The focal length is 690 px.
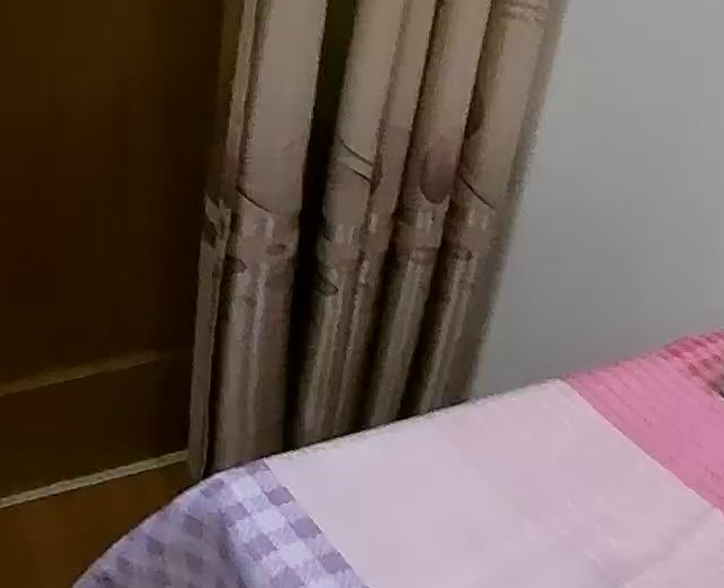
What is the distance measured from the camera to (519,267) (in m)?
0.953

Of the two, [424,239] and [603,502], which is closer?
[603,502]

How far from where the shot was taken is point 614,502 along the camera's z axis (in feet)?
1.258

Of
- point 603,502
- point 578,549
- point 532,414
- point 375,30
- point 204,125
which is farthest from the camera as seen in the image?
point 204,125

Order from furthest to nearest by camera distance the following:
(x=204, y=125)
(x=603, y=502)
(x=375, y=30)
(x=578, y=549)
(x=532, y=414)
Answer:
1. (x=204, y=125)
2. (x=375, y=30)
3. (x=532, y=414)
4. (x=603, y=502)
5. (x=578, y=549)

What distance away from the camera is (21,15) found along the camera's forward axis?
683 mm

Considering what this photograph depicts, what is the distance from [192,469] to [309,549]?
28.12 inches

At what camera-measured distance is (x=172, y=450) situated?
1.086m

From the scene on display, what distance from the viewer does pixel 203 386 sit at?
90.0 cm

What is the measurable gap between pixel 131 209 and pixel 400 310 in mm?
385

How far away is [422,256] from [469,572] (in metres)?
0.624

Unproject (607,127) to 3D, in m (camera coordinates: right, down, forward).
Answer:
(0.298, -0.215, 0.799)

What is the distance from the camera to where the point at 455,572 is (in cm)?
31.5

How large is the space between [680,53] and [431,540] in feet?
2.085

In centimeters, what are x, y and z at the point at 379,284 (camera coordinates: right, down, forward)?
(2.4, -1.3, 93.2)

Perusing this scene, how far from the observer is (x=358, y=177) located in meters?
0.803

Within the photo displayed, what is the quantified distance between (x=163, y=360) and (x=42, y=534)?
31.7cm

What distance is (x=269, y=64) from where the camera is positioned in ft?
2.265

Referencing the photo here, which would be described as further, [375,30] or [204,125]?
[204,125]

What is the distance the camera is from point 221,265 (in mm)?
799

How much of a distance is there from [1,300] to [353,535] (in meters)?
0.687

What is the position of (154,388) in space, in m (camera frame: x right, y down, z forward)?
(-0.318, 0.138, 1.014)

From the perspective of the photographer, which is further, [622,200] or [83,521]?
[83,521]
